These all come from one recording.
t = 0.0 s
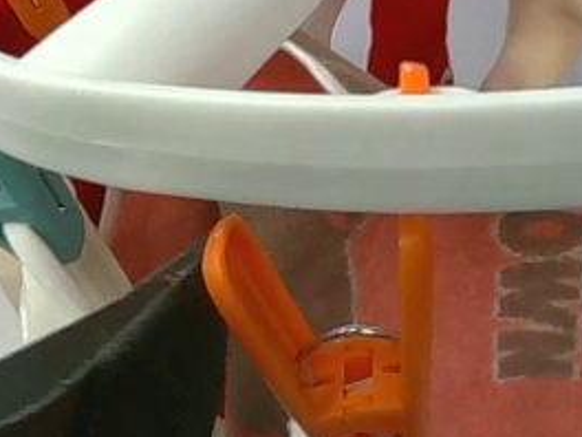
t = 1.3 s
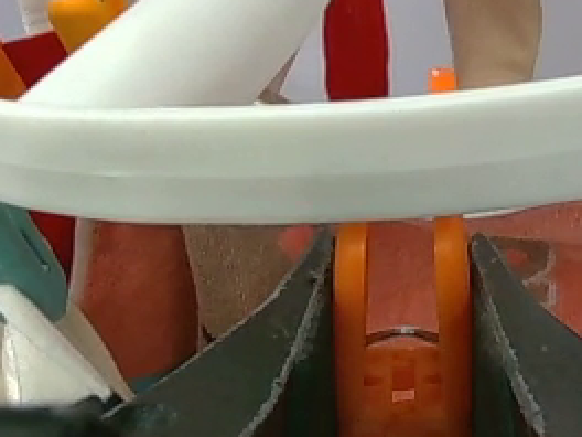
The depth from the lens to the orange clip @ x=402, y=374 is 0.128 meters.
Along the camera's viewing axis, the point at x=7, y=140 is 0.121 meters out.
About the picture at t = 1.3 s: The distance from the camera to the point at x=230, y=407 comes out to 0.082 meters.
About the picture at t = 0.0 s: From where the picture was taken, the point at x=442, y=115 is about 0.090 meters away.
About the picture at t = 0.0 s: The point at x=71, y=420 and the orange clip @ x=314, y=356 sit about 0.053 meters from each other.
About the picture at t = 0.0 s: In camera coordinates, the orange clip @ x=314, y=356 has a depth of 0.133 meters.
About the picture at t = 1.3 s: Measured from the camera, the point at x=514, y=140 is 0.099 meters away.
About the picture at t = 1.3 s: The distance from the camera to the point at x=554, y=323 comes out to 0.102 meters.
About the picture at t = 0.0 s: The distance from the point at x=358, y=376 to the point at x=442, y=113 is 0.055 meters.
